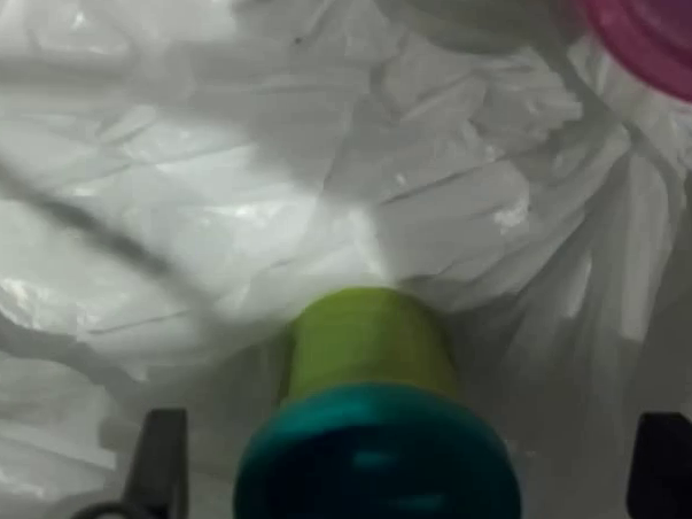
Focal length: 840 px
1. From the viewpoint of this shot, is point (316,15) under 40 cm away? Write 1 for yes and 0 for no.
1
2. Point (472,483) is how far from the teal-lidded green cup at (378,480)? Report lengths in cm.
1.6
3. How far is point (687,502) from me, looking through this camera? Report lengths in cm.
14.4
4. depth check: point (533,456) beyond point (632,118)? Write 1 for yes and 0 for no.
1
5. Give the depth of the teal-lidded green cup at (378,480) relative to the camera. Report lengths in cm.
14.4
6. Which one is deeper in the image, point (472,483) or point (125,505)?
point (472,483)
